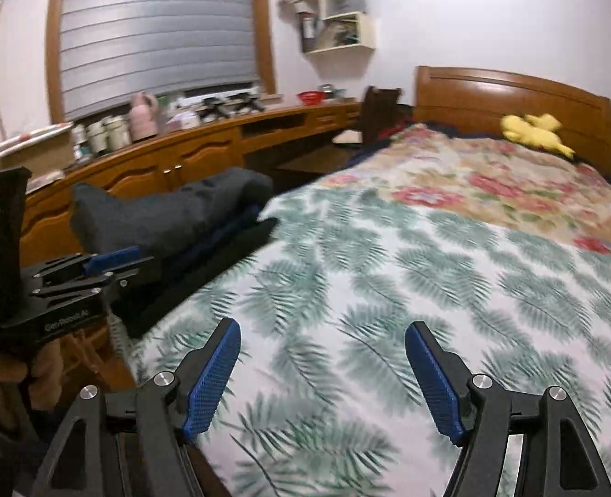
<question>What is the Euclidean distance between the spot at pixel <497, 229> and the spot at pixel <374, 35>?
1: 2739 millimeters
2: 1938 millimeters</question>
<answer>2</answer>
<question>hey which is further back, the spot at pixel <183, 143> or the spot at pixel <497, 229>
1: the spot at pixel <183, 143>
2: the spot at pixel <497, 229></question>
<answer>1</answer>
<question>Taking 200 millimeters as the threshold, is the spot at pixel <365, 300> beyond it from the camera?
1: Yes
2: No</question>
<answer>1</answer>
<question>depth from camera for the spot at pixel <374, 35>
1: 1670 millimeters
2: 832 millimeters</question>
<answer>1</answer>
